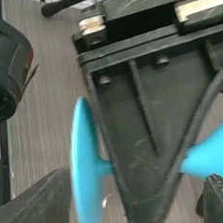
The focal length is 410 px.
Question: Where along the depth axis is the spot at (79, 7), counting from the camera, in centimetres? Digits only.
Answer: 65.0

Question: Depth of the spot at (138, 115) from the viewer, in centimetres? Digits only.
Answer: 19.7

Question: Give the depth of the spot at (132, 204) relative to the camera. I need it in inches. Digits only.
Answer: 7.6

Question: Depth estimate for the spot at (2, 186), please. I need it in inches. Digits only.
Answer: 16.8

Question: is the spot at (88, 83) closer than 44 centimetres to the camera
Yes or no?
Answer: Yes.

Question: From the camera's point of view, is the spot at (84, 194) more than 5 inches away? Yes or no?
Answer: Yes.

